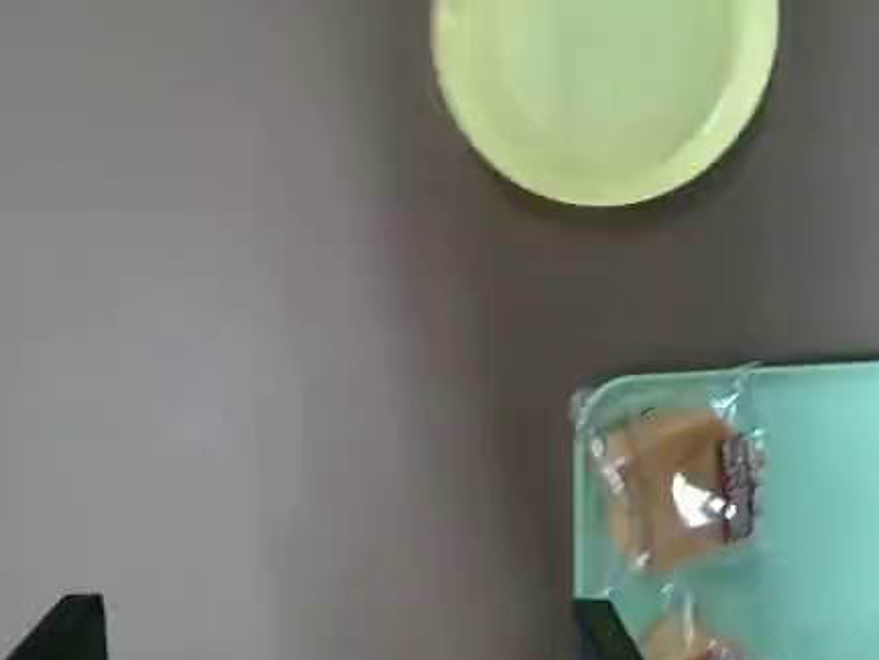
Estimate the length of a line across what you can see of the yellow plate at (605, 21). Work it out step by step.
Actual size ~ 18.8 cm
Edges: (432, 29), (776, 29)
Apparent size = 776 - 432 = 344 px
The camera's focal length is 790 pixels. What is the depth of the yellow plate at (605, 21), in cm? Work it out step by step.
Distance = focal length * actual size / apparent size = 790 * 18.8 / 344 = 43.2 cm
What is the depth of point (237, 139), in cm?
43.6
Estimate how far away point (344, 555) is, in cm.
48.3
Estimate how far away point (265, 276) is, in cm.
45.0
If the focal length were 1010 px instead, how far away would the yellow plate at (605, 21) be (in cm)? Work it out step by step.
Distance = focal length * actual size / apparent size = 1010 * 18.8 / 344 = 55.2 cm
